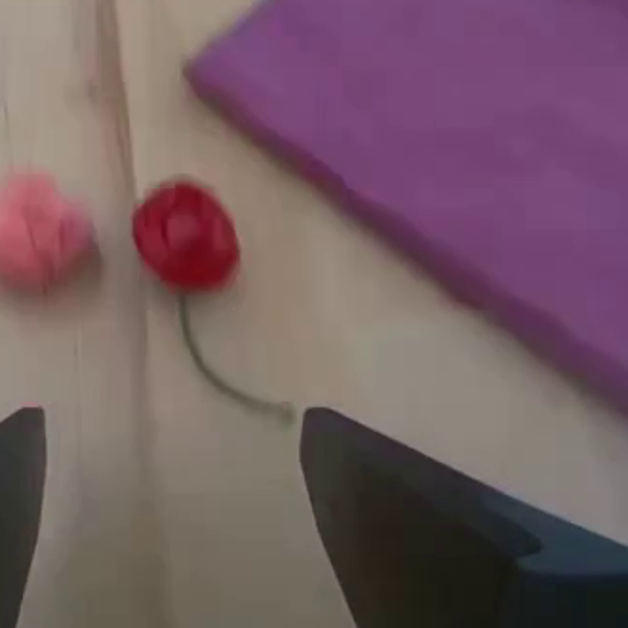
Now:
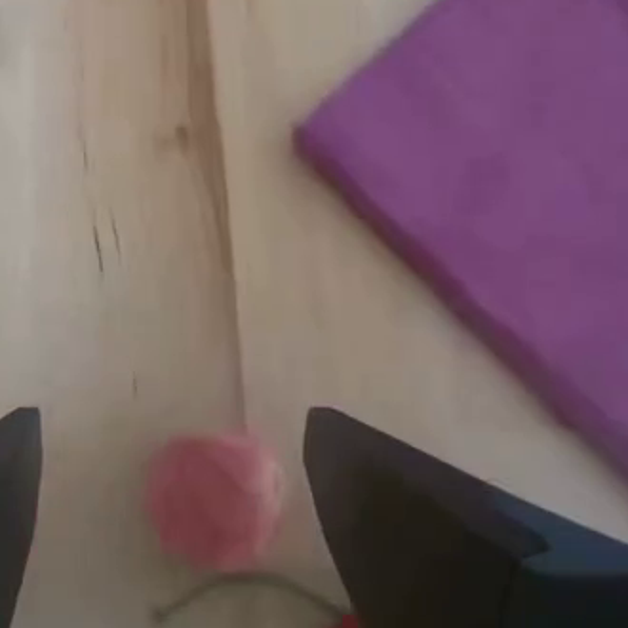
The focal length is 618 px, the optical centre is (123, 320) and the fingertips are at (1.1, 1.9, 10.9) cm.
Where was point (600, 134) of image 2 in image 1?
[465, 43]
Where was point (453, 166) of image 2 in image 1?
[327, 81]
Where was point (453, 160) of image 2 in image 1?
[327, 76]
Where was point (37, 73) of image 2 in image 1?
out of view
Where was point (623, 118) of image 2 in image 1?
[486, 30]
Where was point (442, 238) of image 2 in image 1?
[319, 141]
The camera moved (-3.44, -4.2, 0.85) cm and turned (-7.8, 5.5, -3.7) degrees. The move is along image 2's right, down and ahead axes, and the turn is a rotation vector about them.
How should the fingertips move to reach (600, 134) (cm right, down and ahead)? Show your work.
Same point in image 1: (465, 43)
Lens distortion: small
Without the rotation = (465, 43) rotated by (7.8, -5.5, 3.7) degrees = (432, -26)
Parallax in x = 432 - 600 = -168 px
Pixels from centre = 432 - 123 = 309 px
Depth = (focal length * move right - pixels from centre * move ahead) / parallax = (618 * (-3.44) - 309 * 0.85) / (-168) = (-2125.92 - 262.65) / (-168) = -2388.57 / (-168) = 14.2 cm
Right of the camera: about 11.1 cm
Down from the camera: about -4.4 cm
From the fingertips = (right, down, depth) - fingertips = (11.1, -4.4, 14.2) - (1.1, 1.9, 10.9) = (10.0, -6.3, 3.3) cm
Between the fingers? no
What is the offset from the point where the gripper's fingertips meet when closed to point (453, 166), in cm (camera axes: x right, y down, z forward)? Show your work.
Same point in image 1: (327, 81)
Lens distortion: small
Without the rotation = (327, 81) rotated by (7.8, -5.5, 3.7) degrees = (292, 0)
Parallax in y = 0 - 166 = -166 px
Pixels from centre = 0 - 320 = -320 px
Depth = (focal length * move down - pixels from centre * move ahead) / parallax = (618 * (-4.2) - (-320) * 0.85) / (-166) = (-2595.6 - (-272)) / (-166) = -2323.6 / (-166) = 14.0 cm
Right of the camera = (x - centre x) * depth / focal length = (453 - 123) * 14.0 / 618 = 7.5 cm
Down from the camera = (y - centre y) * depth / focal length = (166 - 320) * 14.0 / 618 = -3.5 cm
From the fingertips = (right, down, depth) - fingertips = (7.5, -3.5, 14.0) - (1.1, 1.9, 10.9) = (6.4, -5.4, 3.1) cm
Between the fingers? no
